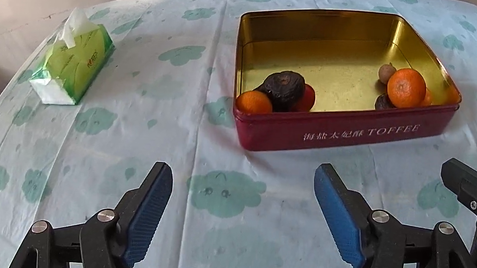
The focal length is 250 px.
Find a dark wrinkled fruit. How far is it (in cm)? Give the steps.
Position in the image: (284, 88)
Edge pixels: (274, 73), (295, 103)
Apparent size = √((295 − 274)² + (103 − 73)²) = 37 px
True size ≈ 3.4 cm
Distance from the camera = focal length × true size ÷ apparent size = 250 × 3.4 ÷ 37 = 23.0 cm
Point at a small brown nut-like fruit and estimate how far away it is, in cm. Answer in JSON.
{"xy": [387, 68], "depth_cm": 25.9}
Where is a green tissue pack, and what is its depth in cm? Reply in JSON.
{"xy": [83, 46], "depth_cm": 30.7}
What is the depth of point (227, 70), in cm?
31.1
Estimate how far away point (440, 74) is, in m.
0.217
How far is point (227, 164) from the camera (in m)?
0.221
